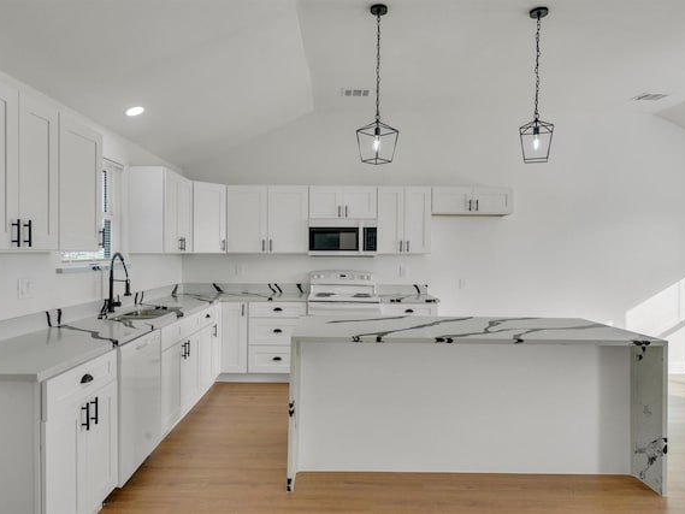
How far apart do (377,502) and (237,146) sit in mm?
4032

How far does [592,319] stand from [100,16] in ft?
17.8

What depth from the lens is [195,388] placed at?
3.81 metres

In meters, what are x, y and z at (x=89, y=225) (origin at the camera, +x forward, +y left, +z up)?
(2.58, 1.46, 0.18)

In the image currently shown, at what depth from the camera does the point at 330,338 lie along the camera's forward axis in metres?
2.47

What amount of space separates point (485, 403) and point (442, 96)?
327cm

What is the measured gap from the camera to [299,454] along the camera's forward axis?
282cm

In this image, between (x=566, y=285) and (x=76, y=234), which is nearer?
(x=76, y=234)

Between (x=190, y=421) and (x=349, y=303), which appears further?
(x=349, y=303)

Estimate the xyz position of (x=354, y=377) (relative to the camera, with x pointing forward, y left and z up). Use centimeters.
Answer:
(281, -7, -75)

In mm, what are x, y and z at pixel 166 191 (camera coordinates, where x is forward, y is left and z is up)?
(3885, 1527, 564)

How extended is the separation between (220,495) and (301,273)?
115 inches

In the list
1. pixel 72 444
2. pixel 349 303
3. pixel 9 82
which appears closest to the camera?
pixel 72 444

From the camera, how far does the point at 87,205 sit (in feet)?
8.36

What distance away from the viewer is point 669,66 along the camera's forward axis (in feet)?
13.0

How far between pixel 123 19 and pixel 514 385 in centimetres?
310

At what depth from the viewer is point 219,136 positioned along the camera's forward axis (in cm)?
476

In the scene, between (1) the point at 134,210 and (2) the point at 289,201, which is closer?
(1) the point at 134,210

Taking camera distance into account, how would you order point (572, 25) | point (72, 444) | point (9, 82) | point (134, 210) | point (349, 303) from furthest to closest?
point (349, 303)
point (134, 210)
point (572, 25)
point (9, 82)
point (72, 444)

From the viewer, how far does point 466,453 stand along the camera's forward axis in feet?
9.28

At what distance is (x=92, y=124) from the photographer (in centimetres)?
328

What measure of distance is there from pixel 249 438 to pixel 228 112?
2.91m

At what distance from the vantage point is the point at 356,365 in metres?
2.80
